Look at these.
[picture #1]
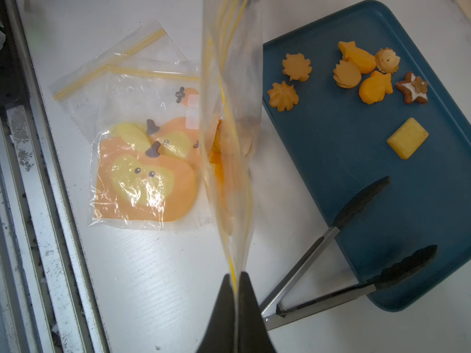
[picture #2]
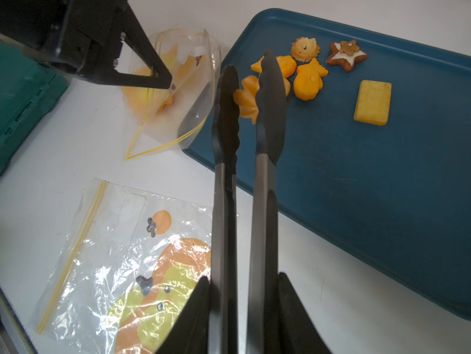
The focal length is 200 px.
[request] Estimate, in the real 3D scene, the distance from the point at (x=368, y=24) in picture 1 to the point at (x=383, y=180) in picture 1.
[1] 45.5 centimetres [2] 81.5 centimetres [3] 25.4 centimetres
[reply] 3
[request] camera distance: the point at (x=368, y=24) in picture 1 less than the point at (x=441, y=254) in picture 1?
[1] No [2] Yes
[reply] 1
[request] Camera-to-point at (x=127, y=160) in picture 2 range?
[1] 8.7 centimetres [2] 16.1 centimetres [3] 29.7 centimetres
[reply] 3
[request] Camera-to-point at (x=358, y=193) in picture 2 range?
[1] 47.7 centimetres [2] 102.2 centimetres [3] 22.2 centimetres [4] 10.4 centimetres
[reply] 3
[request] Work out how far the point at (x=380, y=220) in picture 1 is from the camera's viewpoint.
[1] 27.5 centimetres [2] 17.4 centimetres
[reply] 1
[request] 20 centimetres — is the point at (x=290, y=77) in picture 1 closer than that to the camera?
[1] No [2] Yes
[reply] 1
